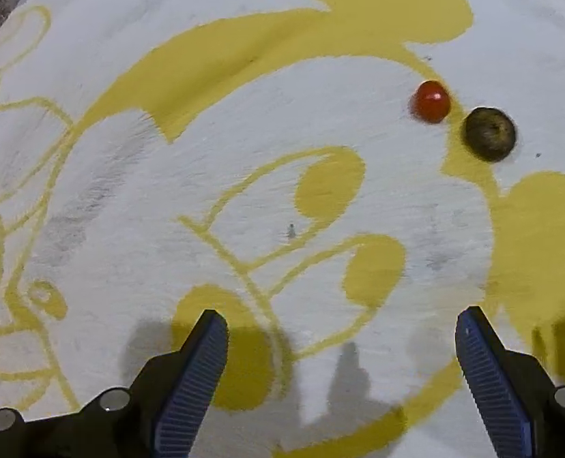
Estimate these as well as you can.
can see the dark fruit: Y
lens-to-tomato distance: 265 mm
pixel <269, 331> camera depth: 233 mm
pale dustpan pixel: not in frame
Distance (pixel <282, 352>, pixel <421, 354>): 79 mm
